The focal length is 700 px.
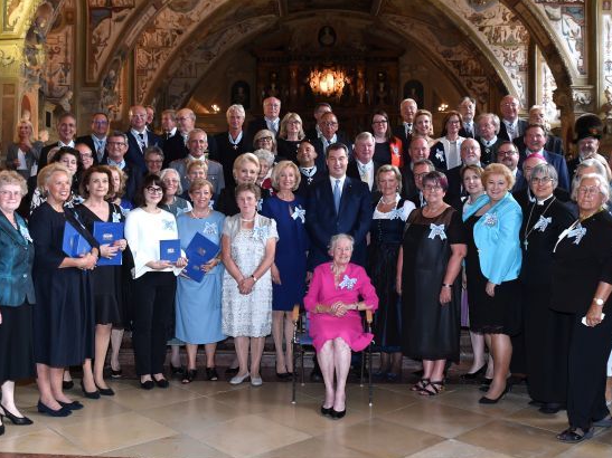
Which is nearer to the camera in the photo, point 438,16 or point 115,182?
point 115,182

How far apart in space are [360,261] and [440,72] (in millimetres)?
22219

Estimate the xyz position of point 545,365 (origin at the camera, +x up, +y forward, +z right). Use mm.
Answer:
(-1007, 5184, 1762)

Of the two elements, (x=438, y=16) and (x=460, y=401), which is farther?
(x=438, y=16)

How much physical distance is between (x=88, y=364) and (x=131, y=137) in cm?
365

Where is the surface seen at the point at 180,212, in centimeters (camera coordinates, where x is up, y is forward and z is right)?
(14, 610, -110)

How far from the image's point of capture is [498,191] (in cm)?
547

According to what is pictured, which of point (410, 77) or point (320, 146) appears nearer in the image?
point (320, 146)

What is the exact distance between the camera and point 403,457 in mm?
4343

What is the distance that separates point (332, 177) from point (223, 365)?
7.19 ft

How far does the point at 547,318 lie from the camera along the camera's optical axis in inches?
204

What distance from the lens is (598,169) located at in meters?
4.74

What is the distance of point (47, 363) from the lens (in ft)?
16.4

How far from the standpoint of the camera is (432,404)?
5559mm

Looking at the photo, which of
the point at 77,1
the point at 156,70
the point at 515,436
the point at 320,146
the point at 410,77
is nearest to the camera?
the point at 515,436

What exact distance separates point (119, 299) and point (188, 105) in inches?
860

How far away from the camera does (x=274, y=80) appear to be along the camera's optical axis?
2688 cm

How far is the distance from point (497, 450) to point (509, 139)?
514 cm

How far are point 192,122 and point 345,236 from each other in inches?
155

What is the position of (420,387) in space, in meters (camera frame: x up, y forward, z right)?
(-1.33, 5.91, 0.96)

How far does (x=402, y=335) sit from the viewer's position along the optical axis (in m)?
5.84

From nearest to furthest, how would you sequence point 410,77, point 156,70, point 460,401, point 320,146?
point 460,401 < point 320,146 < point 156,70 < point 410,77

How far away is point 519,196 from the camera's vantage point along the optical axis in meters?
5.89
